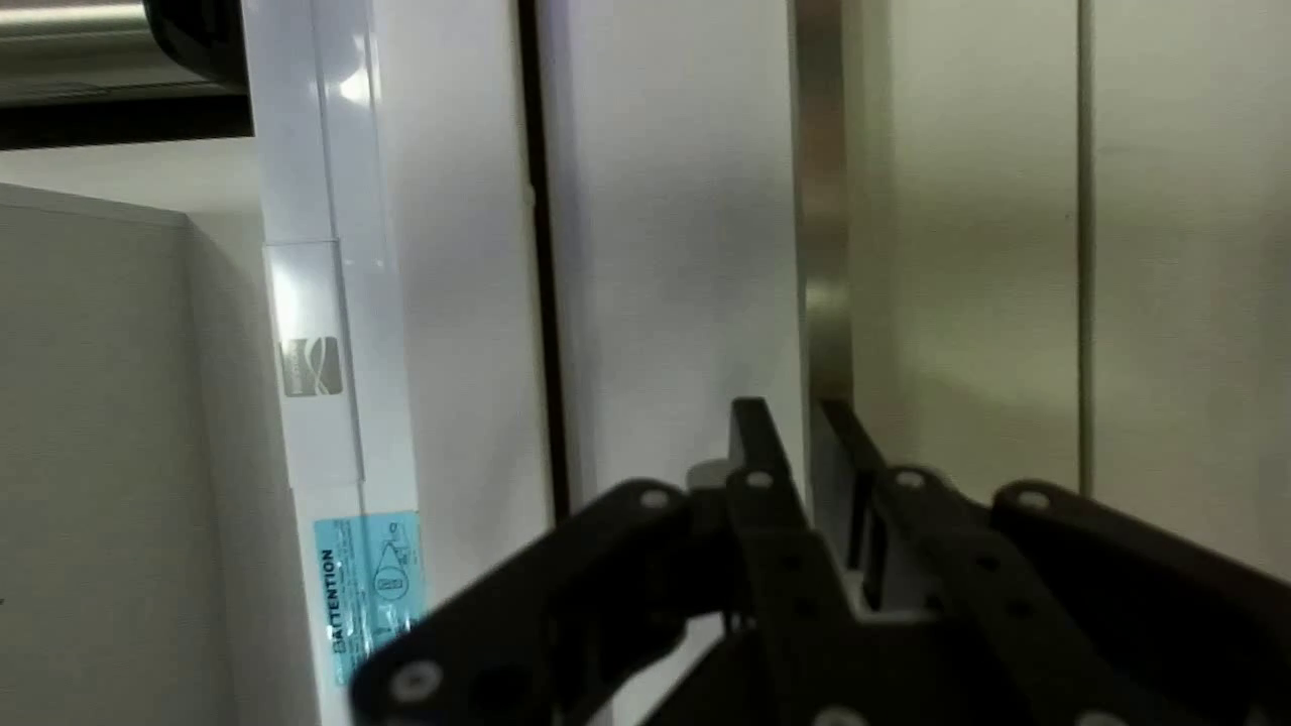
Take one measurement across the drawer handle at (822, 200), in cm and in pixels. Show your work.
True span: about 1.3 cm
Edge pixels: (795, 202), (846, 200)
Span in pixels = sqrt((846 - 795)^2 + (202 - 200)^2) = 51 px
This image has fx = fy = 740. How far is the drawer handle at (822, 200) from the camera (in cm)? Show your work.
Distance = focal length * true span / span in pixels = 740 * 1.3 / 51 = 18.9 cm
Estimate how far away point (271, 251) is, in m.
0.375
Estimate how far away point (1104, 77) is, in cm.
20.4
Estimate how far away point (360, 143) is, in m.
0.378
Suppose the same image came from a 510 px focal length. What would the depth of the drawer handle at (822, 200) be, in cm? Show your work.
Distance = focal length * true span / span in pixels = 510 * 1.3 / 51 = 13.0 cm
